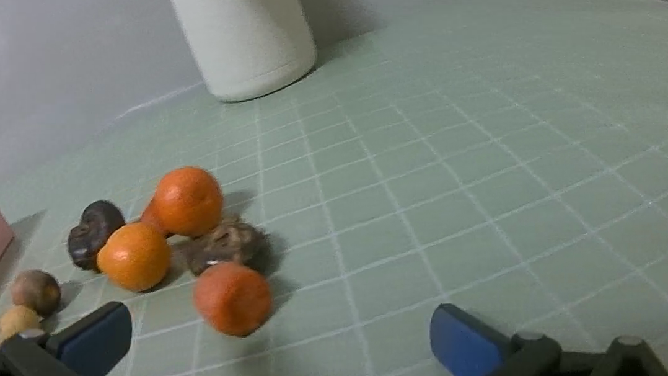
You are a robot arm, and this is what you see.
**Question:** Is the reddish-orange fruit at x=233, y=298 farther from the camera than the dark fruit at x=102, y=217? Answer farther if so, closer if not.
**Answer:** closer

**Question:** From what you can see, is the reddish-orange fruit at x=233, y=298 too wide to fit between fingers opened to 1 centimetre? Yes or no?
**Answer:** Yes.

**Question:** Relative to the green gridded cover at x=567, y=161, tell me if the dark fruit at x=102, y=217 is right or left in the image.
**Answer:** left

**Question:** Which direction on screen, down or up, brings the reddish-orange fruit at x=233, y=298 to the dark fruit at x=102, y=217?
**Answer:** up

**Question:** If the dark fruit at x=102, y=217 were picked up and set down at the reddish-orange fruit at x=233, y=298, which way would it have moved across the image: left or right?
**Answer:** right

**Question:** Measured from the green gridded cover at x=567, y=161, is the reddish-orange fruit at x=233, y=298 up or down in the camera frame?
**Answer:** down

